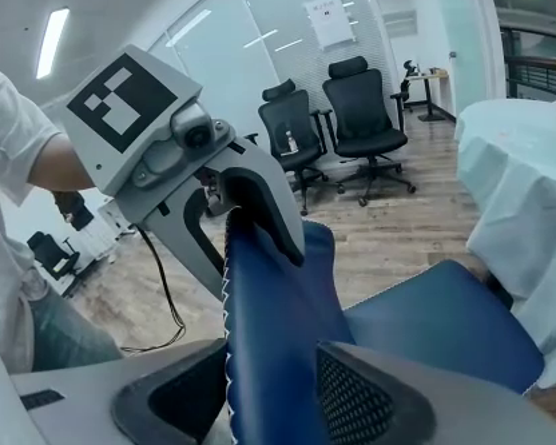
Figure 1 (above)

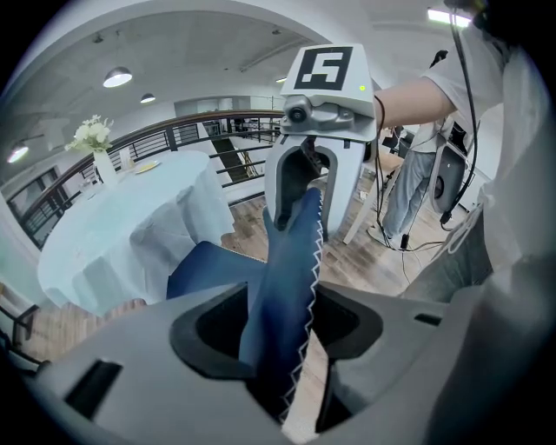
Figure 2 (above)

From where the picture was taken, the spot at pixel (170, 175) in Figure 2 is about thirty-eight centimetres away.
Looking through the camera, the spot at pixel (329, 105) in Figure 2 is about ten centimetres away.
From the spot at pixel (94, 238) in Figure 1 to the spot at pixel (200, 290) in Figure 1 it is three hundred seventeen centimetres.
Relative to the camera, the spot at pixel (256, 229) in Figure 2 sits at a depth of one hundred twenty-five centimetres.
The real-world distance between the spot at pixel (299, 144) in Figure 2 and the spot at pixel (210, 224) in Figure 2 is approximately forty-eight centimetres.
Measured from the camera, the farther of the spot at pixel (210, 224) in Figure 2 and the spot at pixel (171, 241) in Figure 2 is the spot at pixel (210, 224) in Figure 2.
